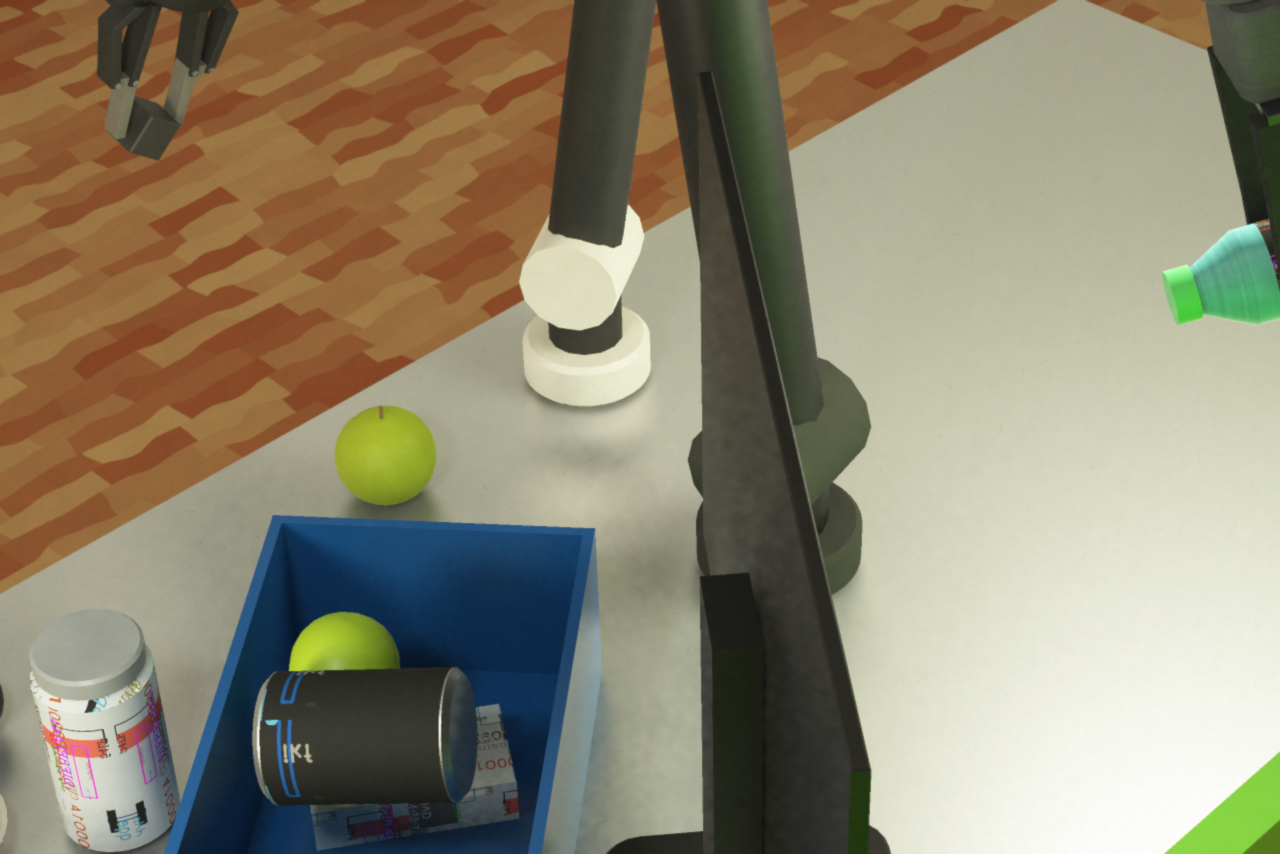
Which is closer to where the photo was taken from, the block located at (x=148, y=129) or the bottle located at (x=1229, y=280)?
The bottle
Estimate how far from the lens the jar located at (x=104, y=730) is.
4.8 ft
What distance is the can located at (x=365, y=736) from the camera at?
4.5 ft
